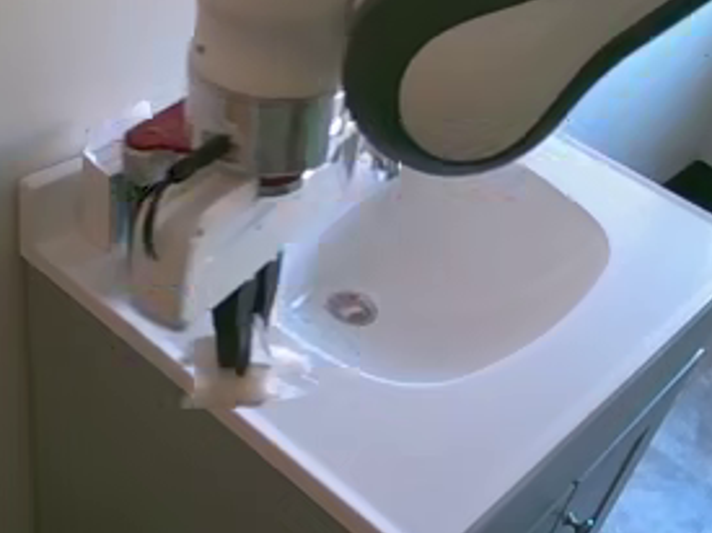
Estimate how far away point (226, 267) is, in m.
0.579
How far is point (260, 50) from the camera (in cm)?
51.1
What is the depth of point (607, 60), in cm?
43.0
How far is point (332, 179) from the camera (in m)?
0.659
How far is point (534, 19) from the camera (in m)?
0.415
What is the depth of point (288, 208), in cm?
61.9
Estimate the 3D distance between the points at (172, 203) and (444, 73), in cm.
16.7
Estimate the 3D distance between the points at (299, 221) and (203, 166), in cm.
11.9
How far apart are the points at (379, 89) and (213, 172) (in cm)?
13.8
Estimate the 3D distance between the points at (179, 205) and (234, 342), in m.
0.161
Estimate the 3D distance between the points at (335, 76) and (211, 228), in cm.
10.4
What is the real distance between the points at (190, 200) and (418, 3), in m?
0.167
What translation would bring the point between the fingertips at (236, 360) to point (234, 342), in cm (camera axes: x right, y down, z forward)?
-0.1, -1.3, -2.6
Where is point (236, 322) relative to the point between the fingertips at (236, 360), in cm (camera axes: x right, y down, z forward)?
0.2, -2.7, -4.3
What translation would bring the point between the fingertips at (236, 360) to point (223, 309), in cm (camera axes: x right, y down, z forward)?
-0.7, -3.5, -4.4
